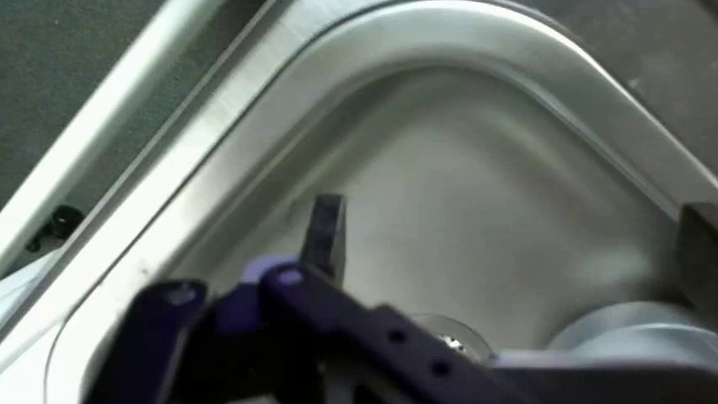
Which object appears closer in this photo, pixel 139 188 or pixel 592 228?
pixel 139 188

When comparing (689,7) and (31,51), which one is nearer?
(689,7)

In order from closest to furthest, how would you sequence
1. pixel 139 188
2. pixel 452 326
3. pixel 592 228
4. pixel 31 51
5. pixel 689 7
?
pixel 689 7 < pixel 139 188 < pixel 592 228 < pixel 452 326 < pixel 31 51

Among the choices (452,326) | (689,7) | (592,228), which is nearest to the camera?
(689,7)

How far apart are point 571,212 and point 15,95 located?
142.8 centimetres

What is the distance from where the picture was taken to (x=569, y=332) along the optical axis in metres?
0.44

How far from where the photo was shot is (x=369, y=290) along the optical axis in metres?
0.50

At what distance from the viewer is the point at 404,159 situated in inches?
17.62

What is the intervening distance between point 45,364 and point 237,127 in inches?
7.76

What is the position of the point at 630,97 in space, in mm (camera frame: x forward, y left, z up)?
(275, -124, 48)

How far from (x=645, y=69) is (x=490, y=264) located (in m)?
0.23

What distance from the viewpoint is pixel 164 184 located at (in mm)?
335

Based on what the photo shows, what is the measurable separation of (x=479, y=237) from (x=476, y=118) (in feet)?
0.31

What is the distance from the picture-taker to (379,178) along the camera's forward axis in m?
0.46

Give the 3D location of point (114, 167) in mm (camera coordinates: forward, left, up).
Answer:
(1453, 566, 81)

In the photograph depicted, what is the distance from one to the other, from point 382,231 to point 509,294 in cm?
11.0

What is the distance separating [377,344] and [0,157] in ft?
5.51

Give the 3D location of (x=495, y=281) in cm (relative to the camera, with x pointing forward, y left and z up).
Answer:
(47.6, -10.5, -6.1)

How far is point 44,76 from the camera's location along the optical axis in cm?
144.1

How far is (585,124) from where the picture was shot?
0.28 metres

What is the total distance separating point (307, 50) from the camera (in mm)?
296

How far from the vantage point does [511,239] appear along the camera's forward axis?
0.46m

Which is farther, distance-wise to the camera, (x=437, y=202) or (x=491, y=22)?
(x=437, y=202)
